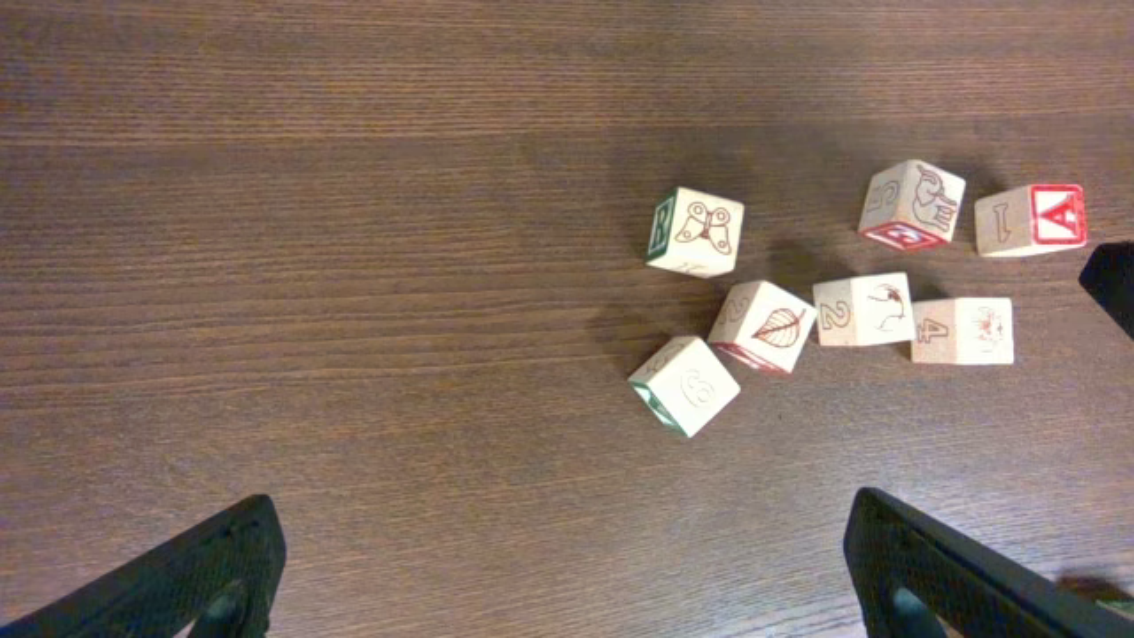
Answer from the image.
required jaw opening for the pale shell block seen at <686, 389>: 33 mm
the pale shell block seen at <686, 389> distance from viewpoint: 237 mm
